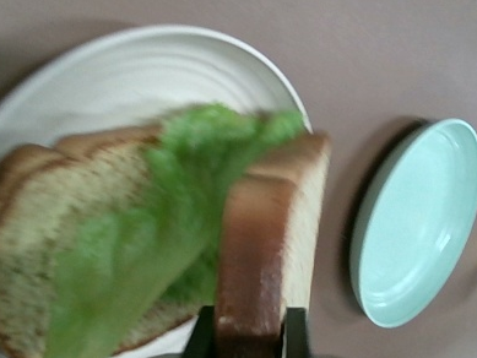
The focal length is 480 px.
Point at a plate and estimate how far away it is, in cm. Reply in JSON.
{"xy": [417, 210], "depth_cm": 46.2}
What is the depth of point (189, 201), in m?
0.22
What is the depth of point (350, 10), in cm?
32.2
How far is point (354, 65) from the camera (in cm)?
34.2
